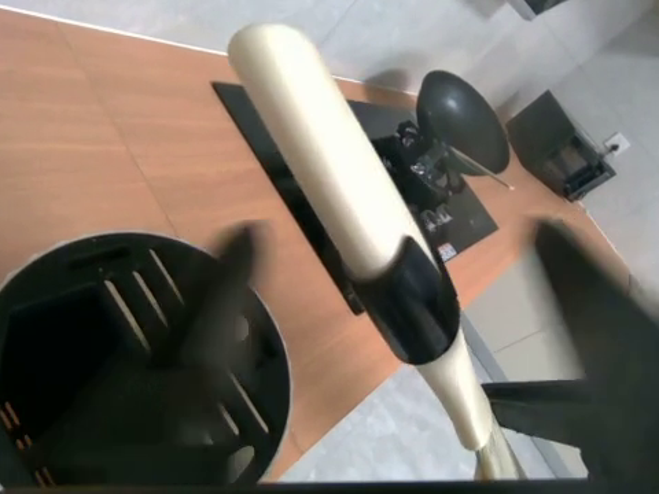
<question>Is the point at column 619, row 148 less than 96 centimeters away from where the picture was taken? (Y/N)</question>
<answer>N.</answer>
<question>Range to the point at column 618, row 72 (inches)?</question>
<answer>65.2</answer>
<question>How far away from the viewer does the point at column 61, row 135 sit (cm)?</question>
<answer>43.6</answer>
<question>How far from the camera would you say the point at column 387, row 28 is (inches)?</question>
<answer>31.7</answer>
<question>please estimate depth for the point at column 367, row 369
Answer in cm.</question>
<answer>53.3</answer>
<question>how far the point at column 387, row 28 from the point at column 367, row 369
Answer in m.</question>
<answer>0.610</answer>
